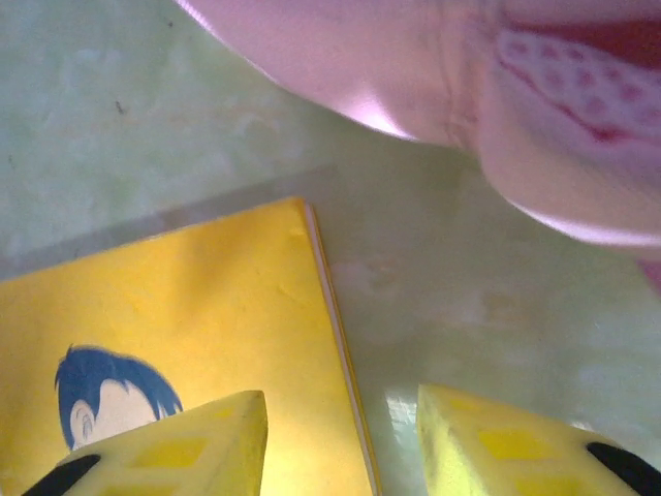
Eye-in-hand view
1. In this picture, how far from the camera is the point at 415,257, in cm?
10.3
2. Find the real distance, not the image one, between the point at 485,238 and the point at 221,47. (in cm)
8.9
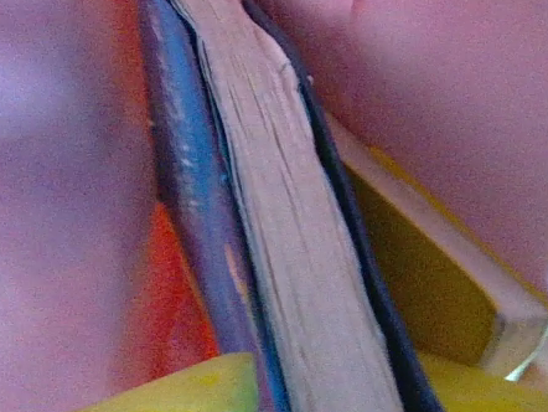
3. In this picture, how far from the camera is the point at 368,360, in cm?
7.1
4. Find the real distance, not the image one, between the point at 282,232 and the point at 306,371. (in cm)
2.2
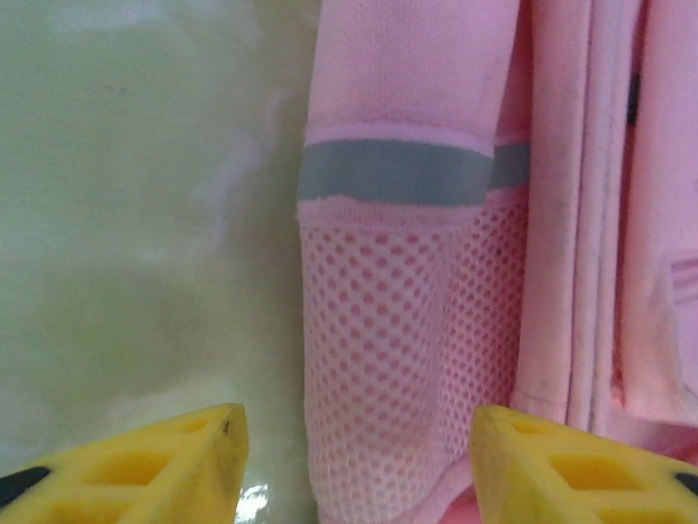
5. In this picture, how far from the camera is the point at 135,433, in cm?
7.6
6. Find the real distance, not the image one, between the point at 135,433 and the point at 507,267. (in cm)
8.8
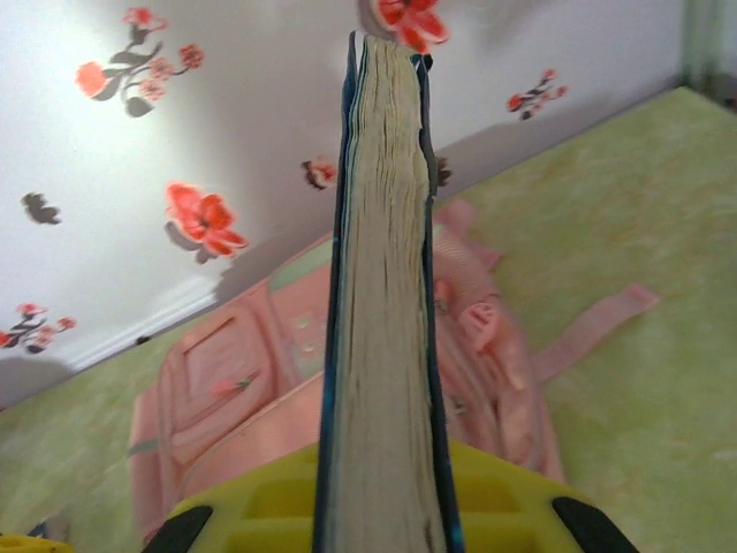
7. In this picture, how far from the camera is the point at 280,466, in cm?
7.6
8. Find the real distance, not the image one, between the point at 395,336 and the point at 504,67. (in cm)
50.4
